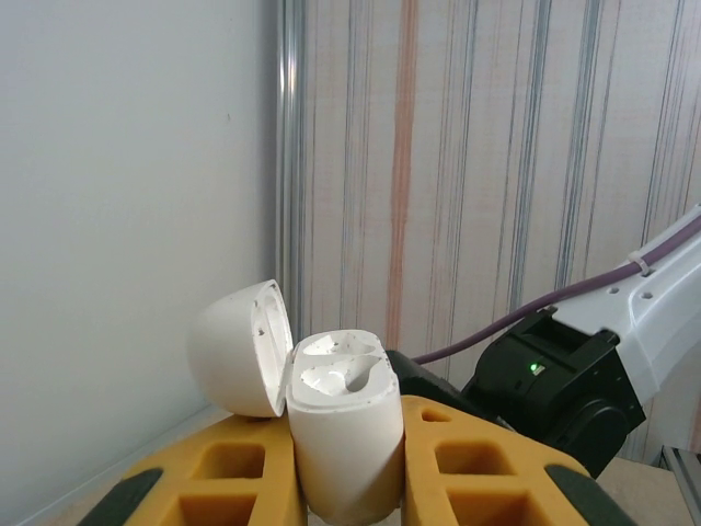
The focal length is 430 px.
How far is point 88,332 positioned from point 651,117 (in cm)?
90.8

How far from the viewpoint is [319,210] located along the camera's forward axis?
35.90 inches

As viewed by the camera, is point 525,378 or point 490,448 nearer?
point 490,448

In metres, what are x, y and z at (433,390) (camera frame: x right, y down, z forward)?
(0.045, 0.067, 0.218)

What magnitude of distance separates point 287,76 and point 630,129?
0.633 metres

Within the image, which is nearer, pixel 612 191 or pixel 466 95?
pixel 612 191

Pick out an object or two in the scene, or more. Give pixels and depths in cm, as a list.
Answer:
- open white charging case (341,421): 6.5 cm

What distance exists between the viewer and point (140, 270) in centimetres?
69.8

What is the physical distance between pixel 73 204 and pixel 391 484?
65.6 centimetres

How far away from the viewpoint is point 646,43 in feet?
2.081

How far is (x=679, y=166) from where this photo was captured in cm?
63.5

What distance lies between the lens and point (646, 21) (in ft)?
2.071

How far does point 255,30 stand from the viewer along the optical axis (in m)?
0.872

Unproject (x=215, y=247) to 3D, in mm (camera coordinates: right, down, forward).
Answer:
(-259, -26, 845)

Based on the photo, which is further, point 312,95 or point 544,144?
point 312,95

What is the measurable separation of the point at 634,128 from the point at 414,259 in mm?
415

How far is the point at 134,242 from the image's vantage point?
2.233ft

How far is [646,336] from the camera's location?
0.243 m
